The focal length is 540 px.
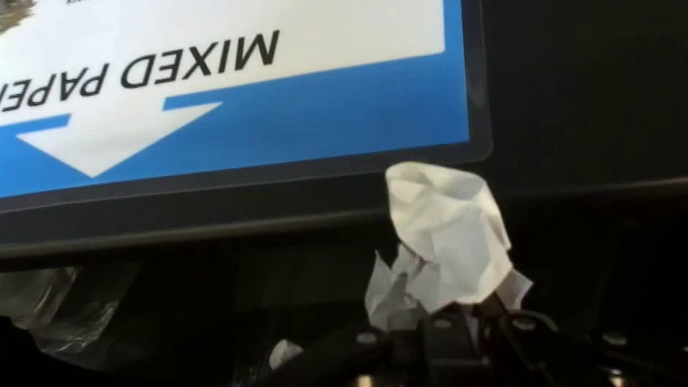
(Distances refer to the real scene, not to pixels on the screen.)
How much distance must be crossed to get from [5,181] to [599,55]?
22.7 centimetres

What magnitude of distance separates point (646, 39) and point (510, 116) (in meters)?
0.049

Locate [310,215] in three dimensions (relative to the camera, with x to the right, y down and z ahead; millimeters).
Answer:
(-11, 7, 175)

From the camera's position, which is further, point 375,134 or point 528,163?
point 375,134

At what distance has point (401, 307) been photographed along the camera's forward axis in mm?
153

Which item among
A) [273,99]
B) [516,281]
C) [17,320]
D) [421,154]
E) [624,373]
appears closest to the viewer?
[624,373]

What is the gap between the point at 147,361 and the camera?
0.455 meters

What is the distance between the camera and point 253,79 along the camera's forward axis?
21.1cm

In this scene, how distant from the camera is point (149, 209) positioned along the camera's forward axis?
0.194 meters

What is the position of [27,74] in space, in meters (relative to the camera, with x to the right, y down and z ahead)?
(-0.146, -0.054, 0.257)

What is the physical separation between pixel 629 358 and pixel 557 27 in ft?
0.379

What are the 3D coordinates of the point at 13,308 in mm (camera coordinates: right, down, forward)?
(-207, 72, 341)

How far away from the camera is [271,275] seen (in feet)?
1.910

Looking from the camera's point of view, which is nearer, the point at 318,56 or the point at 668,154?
the point at 668,154

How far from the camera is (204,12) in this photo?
0.242 m

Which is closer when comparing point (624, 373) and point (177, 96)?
point (624, 373)

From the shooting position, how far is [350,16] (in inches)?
8.43

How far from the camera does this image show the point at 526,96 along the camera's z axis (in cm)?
17.3

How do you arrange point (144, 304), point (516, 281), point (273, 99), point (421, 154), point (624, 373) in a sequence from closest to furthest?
point (624, 373), point (516, 281), point (421, 154), point (273, 99), point (144, 304)

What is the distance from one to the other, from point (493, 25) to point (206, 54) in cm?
11.3

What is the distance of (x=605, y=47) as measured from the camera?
174mm

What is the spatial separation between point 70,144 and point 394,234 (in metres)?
0.140

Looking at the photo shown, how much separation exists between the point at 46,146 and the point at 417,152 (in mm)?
154
